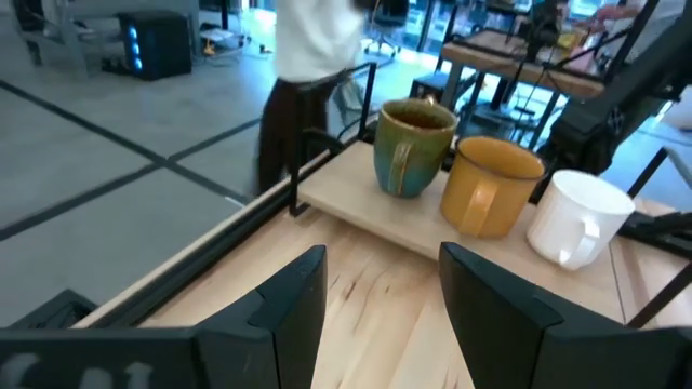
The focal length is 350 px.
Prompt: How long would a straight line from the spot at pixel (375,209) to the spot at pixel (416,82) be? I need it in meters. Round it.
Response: ~2.10 meters

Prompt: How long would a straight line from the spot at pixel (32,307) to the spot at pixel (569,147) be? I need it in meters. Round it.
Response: ~1.60 meters

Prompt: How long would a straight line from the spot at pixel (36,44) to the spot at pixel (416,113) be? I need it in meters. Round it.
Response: ~3.60 meters

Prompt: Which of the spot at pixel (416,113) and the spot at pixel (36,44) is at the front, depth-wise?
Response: The spot at pixel (416,113)

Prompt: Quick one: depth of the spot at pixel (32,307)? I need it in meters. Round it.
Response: ~1.16 meters

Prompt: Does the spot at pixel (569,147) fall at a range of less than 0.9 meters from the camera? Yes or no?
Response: Yes

